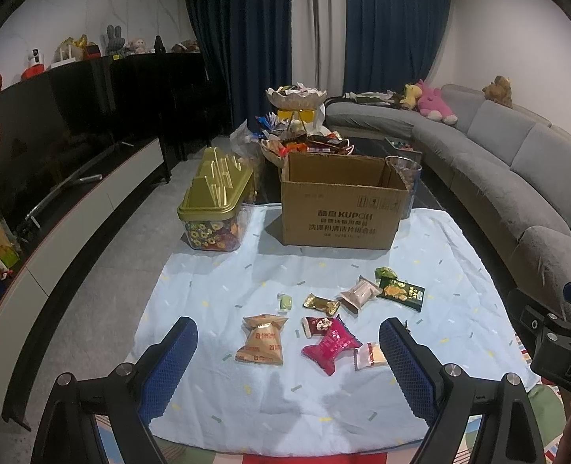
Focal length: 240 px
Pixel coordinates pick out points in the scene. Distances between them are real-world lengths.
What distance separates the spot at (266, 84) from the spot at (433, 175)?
190.4 centimetres
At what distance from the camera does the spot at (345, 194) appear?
41.5 centimetres
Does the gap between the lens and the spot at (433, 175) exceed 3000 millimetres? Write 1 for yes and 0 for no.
0
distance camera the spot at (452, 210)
133.2 centimetres
